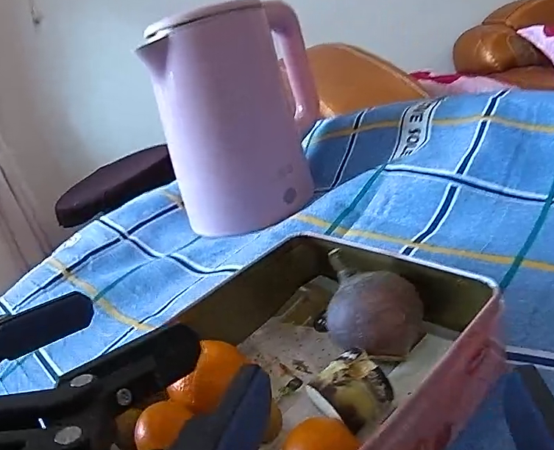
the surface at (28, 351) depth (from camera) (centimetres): 18.4
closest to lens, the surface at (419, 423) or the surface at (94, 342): surface at (419, 423)
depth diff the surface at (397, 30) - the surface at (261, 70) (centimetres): 185.8
